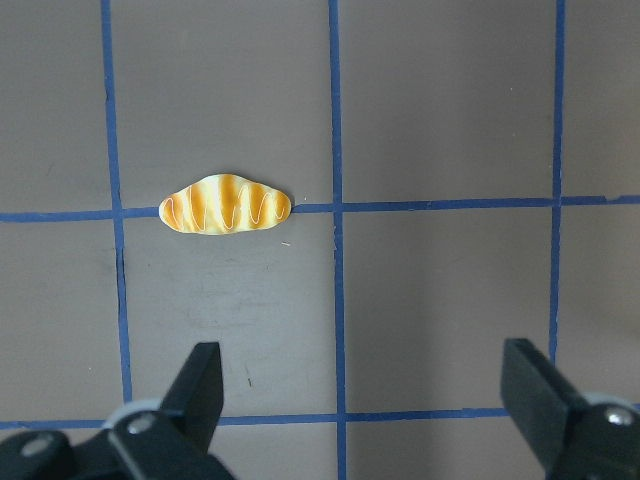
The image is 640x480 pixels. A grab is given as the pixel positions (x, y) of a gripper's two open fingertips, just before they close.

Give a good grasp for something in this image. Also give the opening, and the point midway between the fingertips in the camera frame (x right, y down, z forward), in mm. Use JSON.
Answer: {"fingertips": [[223, 164], [229, 242]], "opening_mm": 83, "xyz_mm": [-108, -37, 498]}

